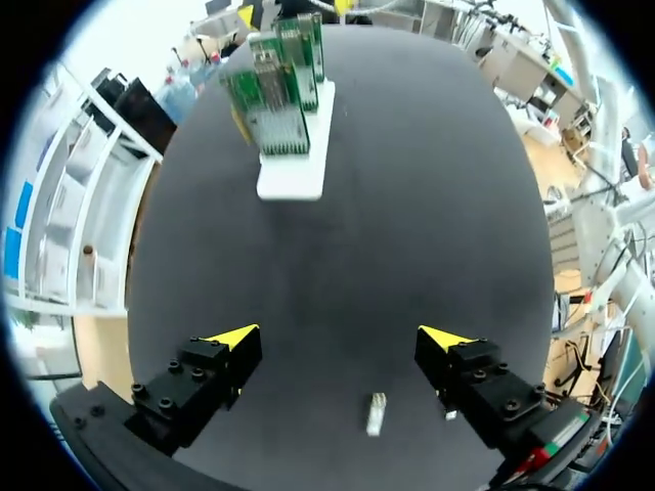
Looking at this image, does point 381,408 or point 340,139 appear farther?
point 340,139

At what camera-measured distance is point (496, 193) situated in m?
0.240

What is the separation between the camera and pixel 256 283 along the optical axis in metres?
0.221

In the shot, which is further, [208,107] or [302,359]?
[208,107]

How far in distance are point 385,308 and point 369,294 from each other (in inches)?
0.87

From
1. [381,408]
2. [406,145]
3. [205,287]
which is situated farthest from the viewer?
[406,145]

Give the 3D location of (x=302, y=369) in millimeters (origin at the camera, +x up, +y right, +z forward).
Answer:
(-125, -37, 198)

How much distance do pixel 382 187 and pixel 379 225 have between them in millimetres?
48

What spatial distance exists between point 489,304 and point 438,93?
0.367m

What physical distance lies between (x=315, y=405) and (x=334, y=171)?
0.271 metres

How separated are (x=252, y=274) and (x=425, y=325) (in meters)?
0.195

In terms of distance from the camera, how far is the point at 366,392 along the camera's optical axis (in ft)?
0.623

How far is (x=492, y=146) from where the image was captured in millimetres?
262

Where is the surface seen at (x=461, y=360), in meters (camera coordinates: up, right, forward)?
(-0.041, 0.045, 0.062)

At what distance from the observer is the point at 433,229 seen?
9.04 inches

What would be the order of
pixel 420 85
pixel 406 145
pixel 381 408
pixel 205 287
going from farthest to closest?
pixel 420 85 → pixel 406 145 → pixel 205 287 → pixel 381 408

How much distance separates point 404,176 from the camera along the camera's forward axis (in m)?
0.246

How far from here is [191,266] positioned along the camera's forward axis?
22.5cm

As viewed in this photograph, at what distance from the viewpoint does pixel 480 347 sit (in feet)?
0.224

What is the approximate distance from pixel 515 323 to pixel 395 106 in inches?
14.22

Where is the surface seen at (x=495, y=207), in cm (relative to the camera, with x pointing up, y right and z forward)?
(5.9, 21.9, 23.5)

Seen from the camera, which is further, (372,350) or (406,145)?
(406,145)

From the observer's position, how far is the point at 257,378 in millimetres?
195
